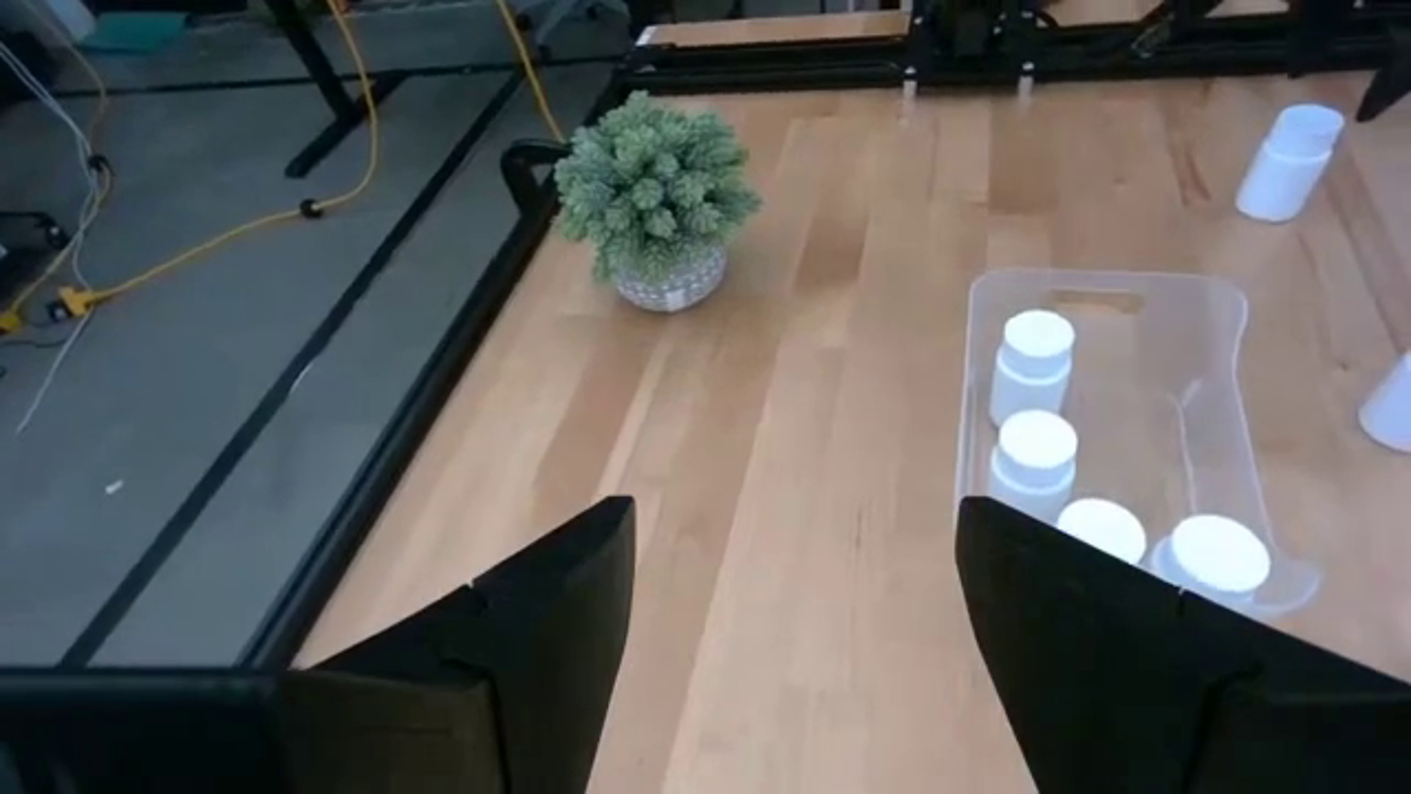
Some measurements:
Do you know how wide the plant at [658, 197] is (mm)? Around 140 mm across.
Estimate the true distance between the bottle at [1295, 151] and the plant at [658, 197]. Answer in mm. Somewhere around 444 mm.
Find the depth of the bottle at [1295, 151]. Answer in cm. 49.0 cm.
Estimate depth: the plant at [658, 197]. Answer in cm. Approximately 48.2 cm.
